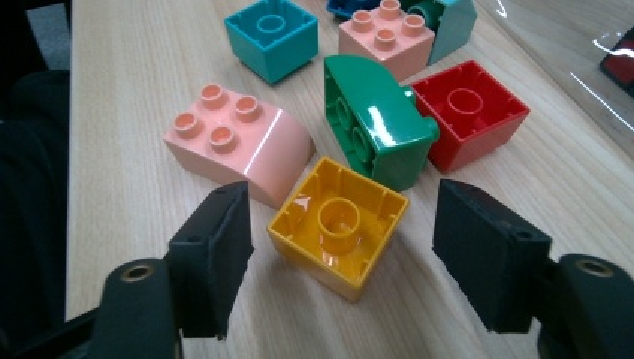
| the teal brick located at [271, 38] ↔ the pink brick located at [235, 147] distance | 0.063 m |
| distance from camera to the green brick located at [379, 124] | 0.103 m |
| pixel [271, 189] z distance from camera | 0.117 m |
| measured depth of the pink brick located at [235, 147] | 0.116 m |
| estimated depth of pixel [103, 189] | 0.132 m |
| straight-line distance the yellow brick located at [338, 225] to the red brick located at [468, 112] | 0.062 m |
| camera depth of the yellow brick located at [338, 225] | 0.105 m |
